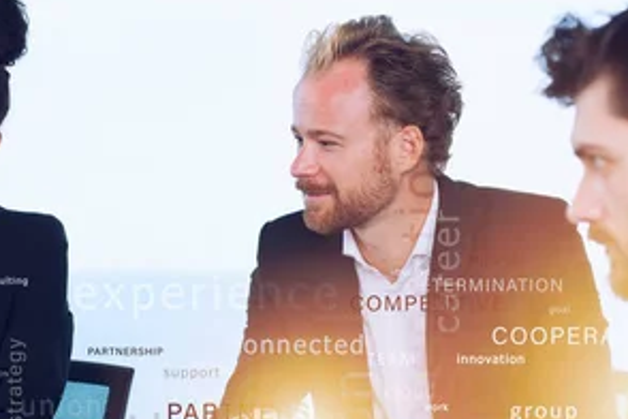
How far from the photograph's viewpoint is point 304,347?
228 cm

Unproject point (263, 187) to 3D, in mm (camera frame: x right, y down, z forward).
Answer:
(-91, -41, 2283)

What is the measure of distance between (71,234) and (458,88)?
754 millimetres

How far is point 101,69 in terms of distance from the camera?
2.32m

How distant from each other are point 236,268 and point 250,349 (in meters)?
0.15

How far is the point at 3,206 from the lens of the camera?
236cm

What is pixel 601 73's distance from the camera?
2.10 m

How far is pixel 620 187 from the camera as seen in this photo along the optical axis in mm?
2086

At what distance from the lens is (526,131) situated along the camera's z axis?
2.19 metres

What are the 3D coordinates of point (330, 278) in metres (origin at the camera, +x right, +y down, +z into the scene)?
(0.03, 0.13, 2.30)

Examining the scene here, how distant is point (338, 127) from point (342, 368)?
44cm

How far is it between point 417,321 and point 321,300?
178mm

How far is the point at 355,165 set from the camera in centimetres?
236

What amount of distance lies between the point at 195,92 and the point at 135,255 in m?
0.31

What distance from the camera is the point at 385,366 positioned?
226cm

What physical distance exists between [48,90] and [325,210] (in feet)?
1.85

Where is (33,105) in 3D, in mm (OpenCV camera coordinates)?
(-525, -193, 2334)

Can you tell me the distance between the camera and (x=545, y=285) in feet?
7.29
